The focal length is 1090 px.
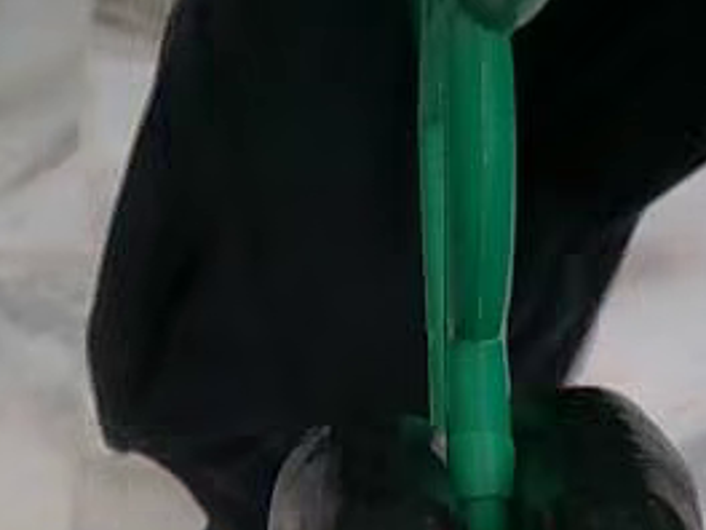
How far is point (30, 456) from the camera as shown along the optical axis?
0.874 m

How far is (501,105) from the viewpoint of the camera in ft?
0.292

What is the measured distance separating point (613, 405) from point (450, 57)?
0.031 metres

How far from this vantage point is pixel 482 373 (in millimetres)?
88

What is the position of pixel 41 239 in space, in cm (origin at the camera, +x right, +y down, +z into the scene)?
(-26.9, -2.0, 96.1)

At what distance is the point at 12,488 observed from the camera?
0.862 m

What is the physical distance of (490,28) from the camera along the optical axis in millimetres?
85

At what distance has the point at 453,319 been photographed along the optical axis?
9.1cm

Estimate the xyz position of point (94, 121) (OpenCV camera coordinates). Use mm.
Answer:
(-234, -128, 1019)

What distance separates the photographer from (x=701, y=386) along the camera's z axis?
0.956 m

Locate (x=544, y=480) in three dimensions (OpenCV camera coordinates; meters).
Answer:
(0.014, 0.015, 0.076)

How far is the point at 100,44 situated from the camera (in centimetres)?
106.1

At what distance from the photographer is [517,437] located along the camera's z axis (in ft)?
0.282
